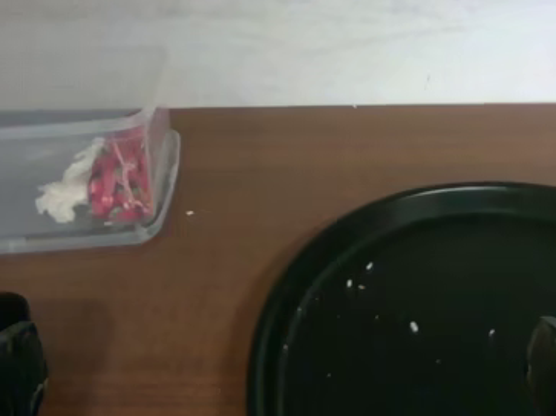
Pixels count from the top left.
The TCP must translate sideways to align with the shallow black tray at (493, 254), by 15.2 centimetres to the right.
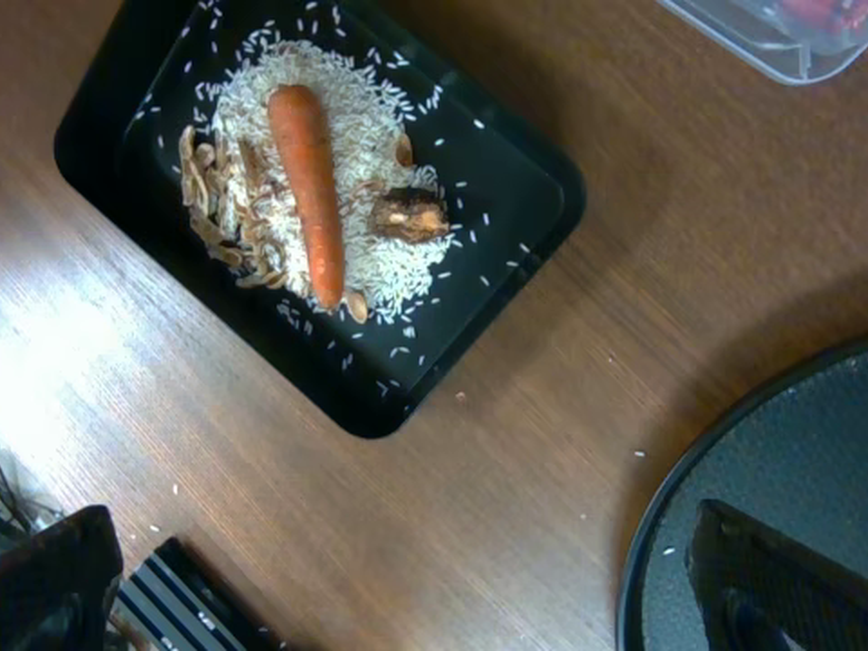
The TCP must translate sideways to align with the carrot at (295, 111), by 6.2 centimetres to the left.
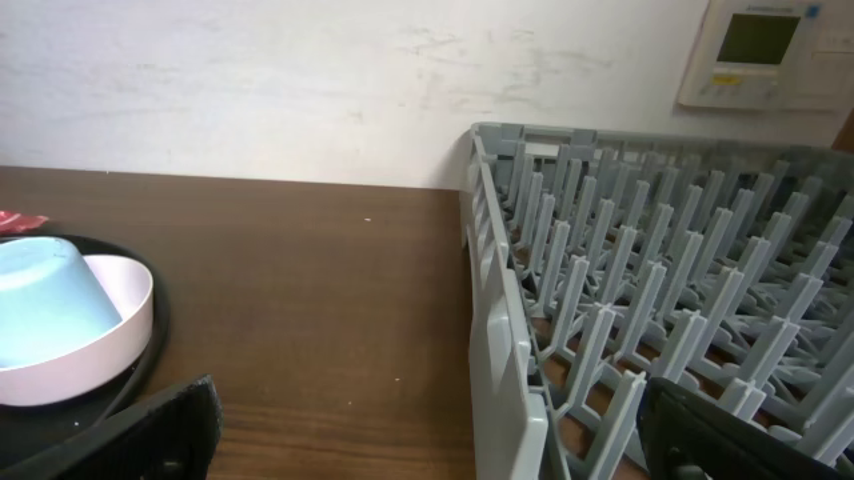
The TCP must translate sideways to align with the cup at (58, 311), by 22.6 centimetres to the left.
